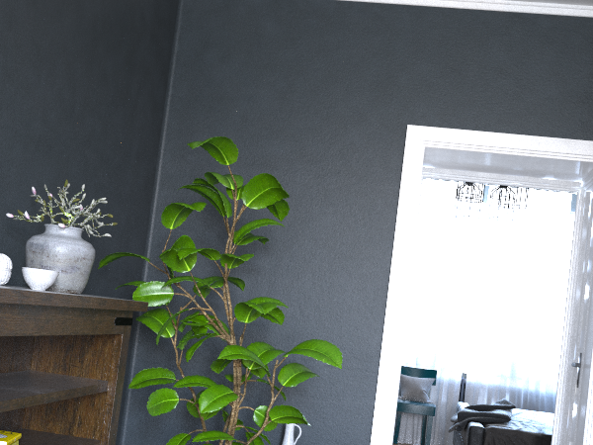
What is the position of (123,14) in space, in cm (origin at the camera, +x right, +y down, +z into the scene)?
(-82, -99, 419)

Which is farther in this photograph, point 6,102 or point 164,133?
point 164,133

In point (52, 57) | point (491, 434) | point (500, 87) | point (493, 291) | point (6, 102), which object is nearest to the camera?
point (6, 102)

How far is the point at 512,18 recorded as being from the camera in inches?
188

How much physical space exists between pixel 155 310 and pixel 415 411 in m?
4.91

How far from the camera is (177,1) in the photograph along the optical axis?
16.4 ft

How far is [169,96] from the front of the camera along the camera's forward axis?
498 cm

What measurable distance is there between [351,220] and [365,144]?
1.37ft

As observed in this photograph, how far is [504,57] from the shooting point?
475 cm

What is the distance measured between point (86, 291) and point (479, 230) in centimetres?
625

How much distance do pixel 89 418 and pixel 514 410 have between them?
4652 mm

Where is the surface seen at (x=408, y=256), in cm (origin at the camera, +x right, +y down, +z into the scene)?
(60, 18, 467)

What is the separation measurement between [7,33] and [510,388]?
699cm

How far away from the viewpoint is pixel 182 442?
3.81 m

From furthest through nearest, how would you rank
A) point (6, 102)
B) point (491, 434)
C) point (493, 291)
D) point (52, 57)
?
1. point (493, 291)
2. point (491, 434)
3. point (52, 57)
4. point (6, 102)

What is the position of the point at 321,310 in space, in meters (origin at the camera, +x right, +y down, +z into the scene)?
(0.14, 0.47, 4.72)

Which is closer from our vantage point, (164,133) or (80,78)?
(80,78)

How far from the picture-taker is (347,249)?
15.6 feet

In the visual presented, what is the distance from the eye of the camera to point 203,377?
12.3 feet

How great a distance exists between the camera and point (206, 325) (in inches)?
147

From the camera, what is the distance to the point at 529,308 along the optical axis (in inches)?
353

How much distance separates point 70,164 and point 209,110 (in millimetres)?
1332

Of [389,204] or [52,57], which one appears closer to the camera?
[52,57]
